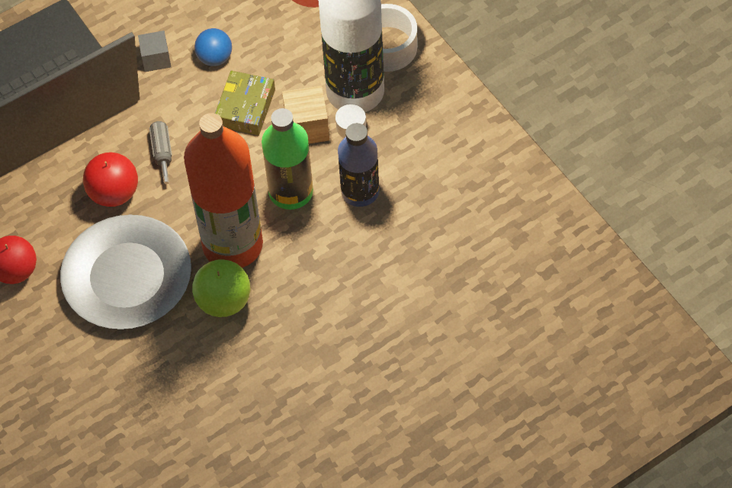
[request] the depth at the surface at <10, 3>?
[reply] Close to 3.87 meters.
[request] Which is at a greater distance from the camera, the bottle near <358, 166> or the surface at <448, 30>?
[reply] Farther: the surface at <448, 30>
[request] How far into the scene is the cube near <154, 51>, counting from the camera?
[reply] It's 2.84 meters away.
